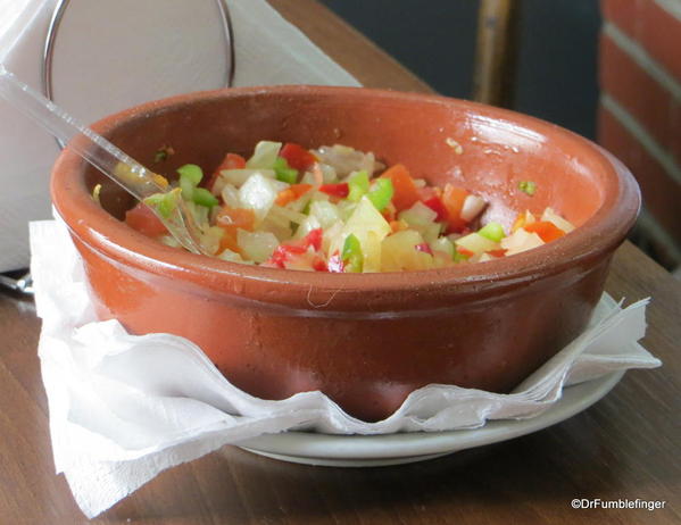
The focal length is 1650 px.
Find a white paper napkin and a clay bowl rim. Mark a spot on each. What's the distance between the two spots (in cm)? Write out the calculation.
White paper napkin: pixel (213, 411), depth ≈ 44.0 cm
Clay bowl rim: pixel (388, 281), depth ≈ 42.7 cm
Gap in the image plane ≈ 5.8 cm
Depth gap = 44.0 − 42.7 = 1.3 cm
Total distance = √(gap in the image plane² + depth gap²) = √(5.8² + 1.3²) = 5.9 cm
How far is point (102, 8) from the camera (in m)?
0.583
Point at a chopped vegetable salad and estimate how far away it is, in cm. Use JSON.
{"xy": [338, 213], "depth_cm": 53.5}
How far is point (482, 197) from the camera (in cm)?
56.0
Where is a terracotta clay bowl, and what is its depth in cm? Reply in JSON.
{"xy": [357, 309], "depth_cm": 42.8}
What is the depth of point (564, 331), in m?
0.470
